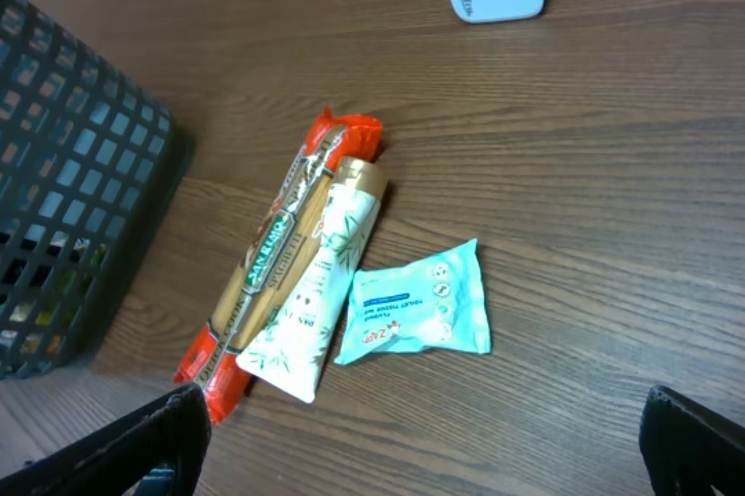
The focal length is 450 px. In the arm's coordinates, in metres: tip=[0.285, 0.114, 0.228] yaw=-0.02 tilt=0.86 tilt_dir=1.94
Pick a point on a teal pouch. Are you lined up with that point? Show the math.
Teal pouch: at (415, 310)
Where the gripper would land if it went straight down: (565, 409)
Error right in the picture ≈ -0.100 m
Error up in the picture ≈ 0.071 m
Picture right, in the arm's axes = (cos(yaw), sin(yaw)) = (cos(-0.02), sin(-0.02)) = (1.000, -0.020)
Picture up, in the arm's axes = (-sin(yaw), cos(yaw)) = (0.020, 1.000)
Move = error right * picture right + error up * picture up = -0.100 * (1.000, -0.020) + 0.071 * (0.020, 1.000) = (-0.099, 0.073) m
New position = tip + move = (0.285, 0.114) + (-0.099, 0.073) = (0.186, 0.187) m
Distance to move = sqrt((-0.099)^2 + 0.073^2) = 0.123 m
Lined up (within 0.02 m)? 0.123 >= 0.02, so no
